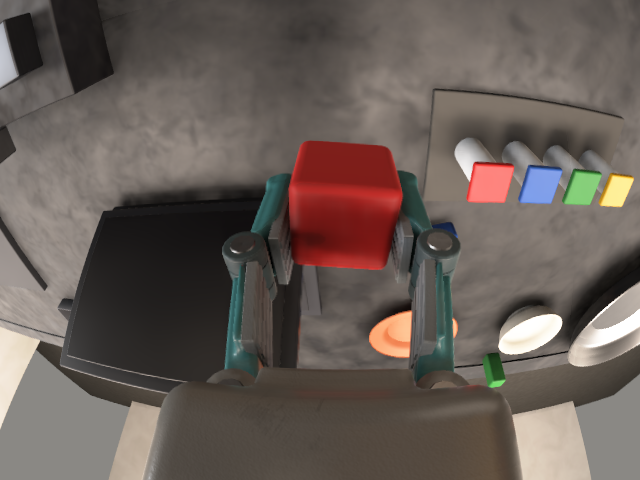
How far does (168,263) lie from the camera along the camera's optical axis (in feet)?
0.885

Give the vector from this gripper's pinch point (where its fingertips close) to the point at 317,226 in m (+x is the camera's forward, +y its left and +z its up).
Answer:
(-0.025, 0.010, -0.007)

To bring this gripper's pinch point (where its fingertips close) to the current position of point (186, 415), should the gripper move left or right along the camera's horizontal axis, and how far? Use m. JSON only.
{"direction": "left", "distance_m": 0.034}

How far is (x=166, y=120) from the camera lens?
0.265m

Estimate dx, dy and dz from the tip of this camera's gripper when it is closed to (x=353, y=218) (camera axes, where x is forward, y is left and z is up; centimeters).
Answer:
(-2.8, -0.2, -0.4)

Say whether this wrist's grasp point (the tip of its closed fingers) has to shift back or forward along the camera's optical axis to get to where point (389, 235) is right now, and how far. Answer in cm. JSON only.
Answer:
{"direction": "back", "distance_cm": 2.4}

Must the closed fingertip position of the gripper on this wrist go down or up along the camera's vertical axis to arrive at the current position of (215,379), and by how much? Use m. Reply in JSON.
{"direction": "down", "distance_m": 0.044}

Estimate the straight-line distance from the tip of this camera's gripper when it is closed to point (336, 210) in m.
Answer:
0.030

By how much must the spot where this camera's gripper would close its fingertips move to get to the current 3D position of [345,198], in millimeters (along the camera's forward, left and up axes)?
(-33, 1, 2)

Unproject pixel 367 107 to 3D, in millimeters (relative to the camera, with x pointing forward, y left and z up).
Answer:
(252, -39, 110)

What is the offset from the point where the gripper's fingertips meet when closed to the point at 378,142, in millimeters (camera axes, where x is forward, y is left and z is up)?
(137, -42, 74)

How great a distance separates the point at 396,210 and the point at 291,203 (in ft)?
0.115

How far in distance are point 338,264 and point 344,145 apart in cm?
4.7

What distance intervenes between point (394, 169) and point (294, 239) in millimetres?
44

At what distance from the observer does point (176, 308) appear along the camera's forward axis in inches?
9.77

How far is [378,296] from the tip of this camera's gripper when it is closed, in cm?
29.5

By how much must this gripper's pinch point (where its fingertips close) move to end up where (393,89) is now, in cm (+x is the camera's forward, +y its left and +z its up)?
(10.4, -5.0, 11.1)

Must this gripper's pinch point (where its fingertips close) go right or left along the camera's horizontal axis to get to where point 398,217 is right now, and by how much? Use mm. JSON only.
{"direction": "right", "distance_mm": 18}

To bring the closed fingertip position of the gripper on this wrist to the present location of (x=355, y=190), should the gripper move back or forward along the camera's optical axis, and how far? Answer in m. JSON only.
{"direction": "back", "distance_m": 0.034}

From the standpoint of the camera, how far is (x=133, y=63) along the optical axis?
0.226 meters
